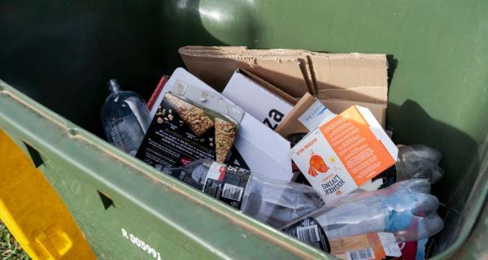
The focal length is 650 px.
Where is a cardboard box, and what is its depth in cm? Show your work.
Location: (301, 74)
Edges: (180, 54), (387, 87)
Size in pixels = sqrt((387 - 180)^2 + (87 - 54)^2) = 210 px
Physical size ≈ 38.2 cm
Distance from the camera = focal length * physical size / size in pixels = 650 * 38.2 / 210 = 118.2 cm
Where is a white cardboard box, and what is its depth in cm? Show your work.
Location: (248, 134)
Edges: (172, 75), (292, 173)
Size in pixels = sqrt((292 - 172)^2 + (173 - 75)^2) = 155 px
Physical size ≈ 26.9 cm
Distance from the camera = focal length * physical size / size in pixels = 650 * 26.9 / 155 = 112.8 cm
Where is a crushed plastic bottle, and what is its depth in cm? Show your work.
Location: (373, 214)
Edges: (282, 229), (438, 203)
Size in pixels = sqrt((438 - 282)^2 + (229 - 203)^2) = 158 px
Physical size ≈ 24.0 cm
Distance from the camera = focal length * physical size / size in pixels = 650 * 24.0 / 158 = 98.7 cm
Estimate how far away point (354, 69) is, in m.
1.155
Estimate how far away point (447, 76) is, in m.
1.077
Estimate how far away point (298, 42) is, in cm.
122.1
